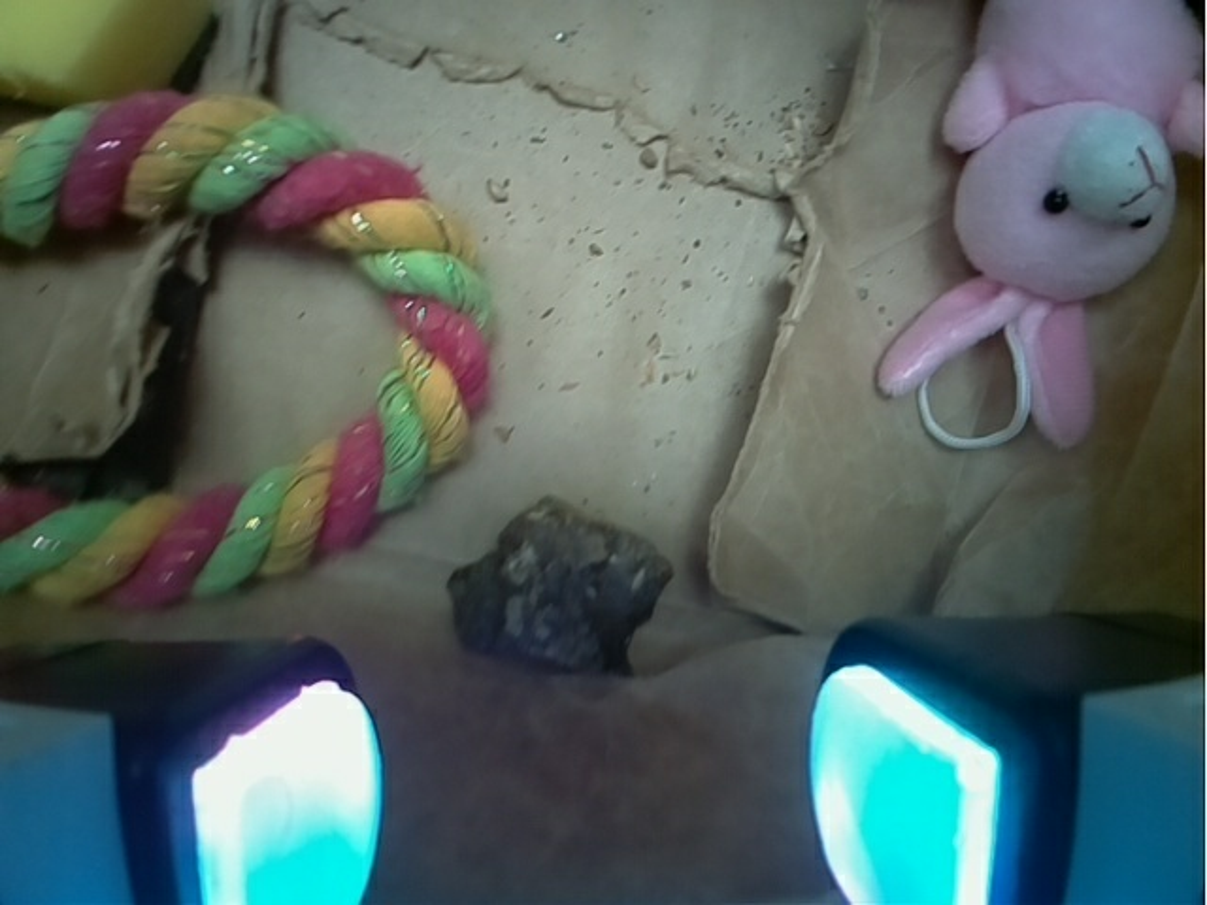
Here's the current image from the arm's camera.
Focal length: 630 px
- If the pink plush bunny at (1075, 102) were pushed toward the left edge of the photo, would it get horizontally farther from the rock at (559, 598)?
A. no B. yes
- A. no
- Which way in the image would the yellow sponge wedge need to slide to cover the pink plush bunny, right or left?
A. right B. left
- A. right
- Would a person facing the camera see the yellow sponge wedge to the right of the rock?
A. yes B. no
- A. yes
